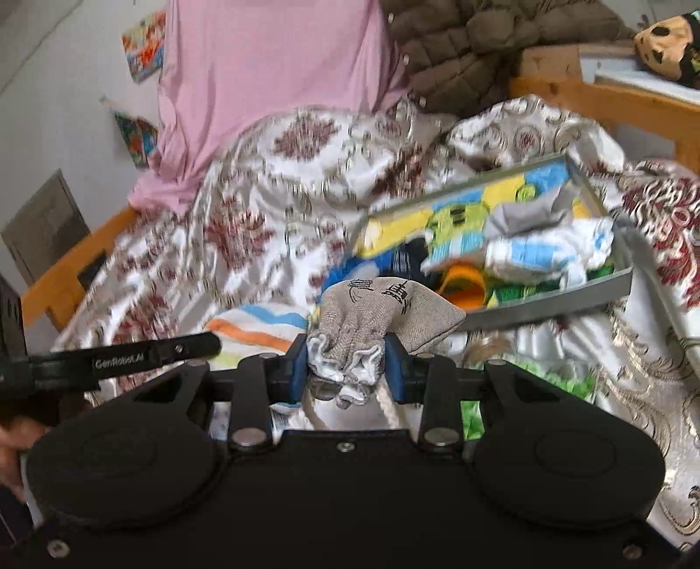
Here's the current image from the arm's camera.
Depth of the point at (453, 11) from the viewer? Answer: 583 millimetres
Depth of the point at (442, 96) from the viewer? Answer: 777 millimetres
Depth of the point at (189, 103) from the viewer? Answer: 952 millimetres
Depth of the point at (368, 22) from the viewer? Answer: 949 millimetres
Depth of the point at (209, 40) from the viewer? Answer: 889 millimetres
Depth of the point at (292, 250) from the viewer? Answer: 731 millimetres
